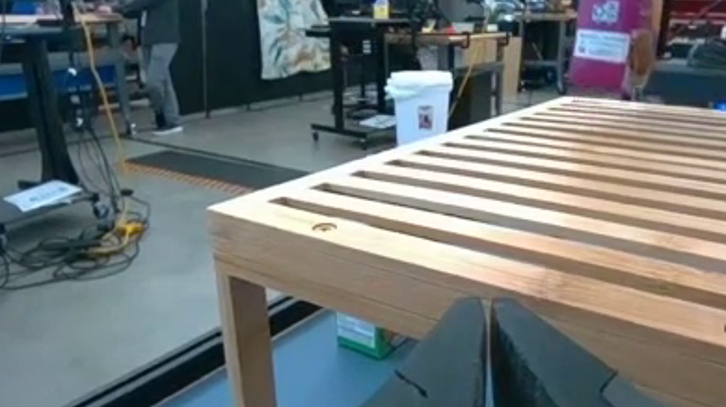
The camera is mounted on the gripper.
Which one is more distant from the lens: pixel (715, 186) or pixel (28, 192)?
Pixel (28, 192)
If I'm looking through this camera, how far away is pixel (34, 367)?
1.96 metres
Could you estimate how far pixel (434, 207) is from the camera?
0.25 metres
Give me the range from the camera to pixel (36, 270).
2.65 metres
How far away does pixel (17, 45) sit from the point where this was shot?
2.98 metres
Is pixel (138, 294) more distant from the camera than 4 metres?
No
